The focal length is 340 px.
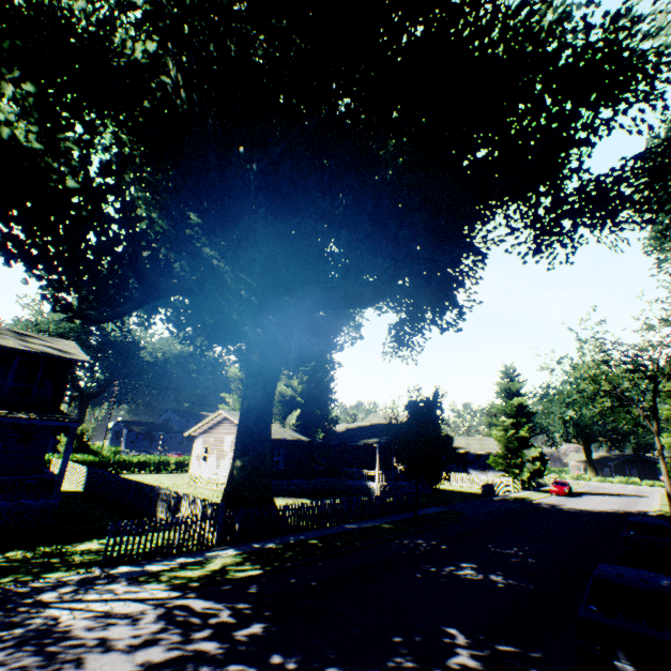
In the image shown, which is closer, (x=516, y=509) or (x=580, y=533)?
(x=580, y=533)

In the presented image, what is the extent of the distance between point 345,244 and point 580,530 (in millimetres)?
21597

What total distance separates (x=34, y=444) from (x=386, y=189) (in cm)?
2290

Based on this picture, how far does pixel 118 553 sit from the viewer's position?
11.0m

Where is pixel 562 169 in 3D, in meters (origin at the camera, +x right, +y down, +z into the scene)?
(11.36, -8.33, 17.21)

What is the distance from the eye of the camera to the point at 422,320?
1082 inches

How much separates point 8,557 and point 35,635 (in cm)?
645

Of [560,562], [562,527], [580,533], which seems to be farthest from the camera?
[562,527]

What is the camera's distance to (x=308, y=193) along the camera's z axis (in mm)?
15017

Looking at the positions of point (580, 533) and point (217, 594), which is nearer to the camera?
point (217, 594)

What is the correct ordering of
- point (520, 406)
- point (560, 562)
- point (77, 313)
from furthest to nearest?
point (520, 406) → point (560, 562) → point (77, 313)

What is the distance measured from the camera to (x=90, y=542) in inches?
516

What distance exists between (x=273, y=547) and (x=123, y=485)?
12529 mm

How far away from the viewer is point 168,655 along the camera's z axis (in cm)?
652

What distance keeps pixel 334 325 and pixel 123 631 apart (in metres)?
17.5

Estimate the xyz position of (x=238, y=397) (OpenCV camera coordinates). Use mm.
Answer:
(-11814, 7471, 41393)

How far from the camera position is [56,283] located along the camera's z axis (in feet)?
43.6

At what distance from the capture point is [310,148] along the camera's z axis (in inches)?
578

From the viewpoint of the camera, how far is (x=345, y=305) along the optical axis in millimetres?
19593

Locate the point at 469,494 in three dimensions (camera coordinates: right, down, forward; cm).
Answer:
(1369, 1632, 3524)

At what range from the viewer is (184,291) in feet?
48.3

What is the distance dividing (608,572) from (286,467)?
2501cm

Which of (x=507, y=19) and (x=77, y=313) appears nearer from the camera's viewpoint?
(x=77, y=313)
